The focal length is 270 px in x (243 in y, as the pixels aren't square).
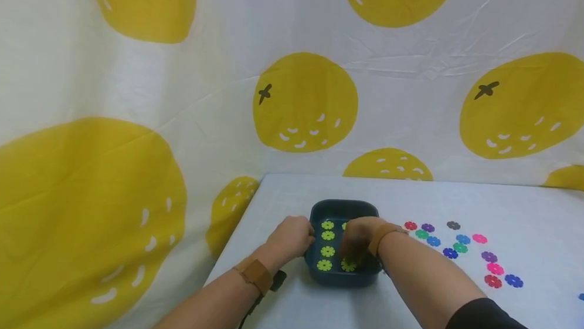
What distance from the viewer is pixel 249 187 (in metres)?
0.84

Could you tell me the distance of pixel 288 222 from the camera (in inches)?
20.12

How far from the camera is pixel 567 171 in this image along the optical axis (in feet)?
2.45

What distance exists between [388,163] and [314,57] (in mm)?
428

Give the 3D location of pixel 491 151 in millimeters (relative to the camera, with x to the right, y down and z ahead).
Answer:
(604, -43, 768)

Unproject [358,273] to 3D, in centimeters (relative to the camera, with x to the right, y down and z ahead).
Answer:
(13.9, 25.3, 54.8)

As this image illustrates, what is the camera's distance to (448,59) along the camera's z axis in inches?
26.00

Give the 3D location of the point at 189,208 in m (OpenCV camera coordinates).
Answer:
(-0.208, 0.102, 0.579)

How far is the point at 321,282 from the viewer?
552mm

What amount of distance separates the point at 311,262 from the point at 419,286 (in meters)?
0.32

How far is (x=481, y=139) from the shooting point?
757 millimetres

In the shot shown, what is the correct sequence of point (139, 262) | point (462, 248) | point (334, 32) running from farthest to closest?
point (334, 32), point (462, 248), point (139, 262)

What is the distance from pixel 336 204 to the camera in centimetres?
67.4

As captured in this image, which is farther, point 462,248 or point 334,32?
point 334,32

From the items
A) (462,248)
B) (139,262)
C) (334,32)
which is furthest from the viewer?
(334,32)

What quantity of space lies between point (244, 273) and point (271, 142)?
54.3 cm

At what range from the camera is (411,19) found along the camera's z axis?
0.63 meters

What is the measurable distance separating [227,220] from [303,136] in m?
0.36

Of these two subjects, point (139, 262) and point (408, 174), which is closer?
point (139, 262)

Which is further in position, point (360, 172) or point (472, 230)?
point (360, 172)

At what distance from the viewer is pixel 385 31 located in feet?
2.17

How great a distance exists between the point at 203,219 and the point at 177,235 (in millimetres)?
87

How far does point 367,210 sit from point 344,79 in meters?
0.40
